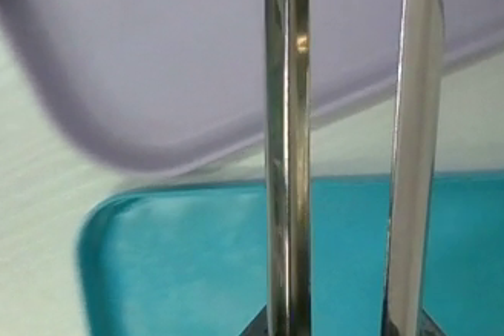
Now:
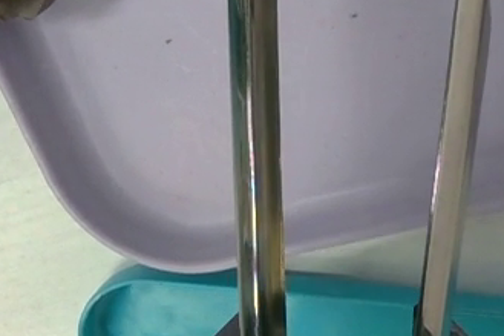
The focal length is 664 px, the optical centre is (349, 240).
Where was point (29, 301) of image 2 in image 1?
[33, 247]
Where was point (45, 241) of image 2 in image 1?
[44, 186]
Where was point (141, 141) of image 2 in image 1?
[119, 80]
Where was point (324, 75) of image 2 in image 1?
[256, 1]
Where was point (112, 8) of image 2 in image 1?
out of view
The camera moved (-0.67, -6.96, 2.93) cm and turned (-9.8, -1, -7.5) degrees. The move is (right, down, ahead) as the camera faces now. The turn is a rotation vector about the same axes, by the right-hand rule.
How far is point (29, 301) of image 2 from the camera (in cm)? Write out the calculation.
Same point in image 1: (33, 247)
Lens distortion: small
Corrected for the turn = (33, 247) rotated by (9.8, 1, 7.5) degrees = (51, 92)
Disparity in y = 92 - 301 = -209 px
Pixels from centre = 92 - 240 = -148 px
Depth = (focal length * move down - pixels from centre * move ahead) / disparity = (664 * (-6.96) - (-148) * 2.93) / (-209) = (-4621.44 - (-433.64)) / (-209) = -4187.8 / (-209) = 20.0 cm
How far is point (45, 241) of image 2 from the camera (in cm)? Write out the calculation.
Same point in image 1: (44, 186)
Lens distortion: small
Corrected for the turn = (44, 186) rotated by (9.8, 1, 7.5) degrees = (65, 30)
Disparity in y = 30 - 241 = -211 px
Pixels from centre = 30 - 240 = -210 px
Depth = (focal length * move down - pixels from centre * move ahead) / disparity = (664 * (-6.96) - (-210) * 2.93) / (-211) = (-4621.44 - (-615.3)) / (-211) = -4006.14 / (-211) = 19.0 cm
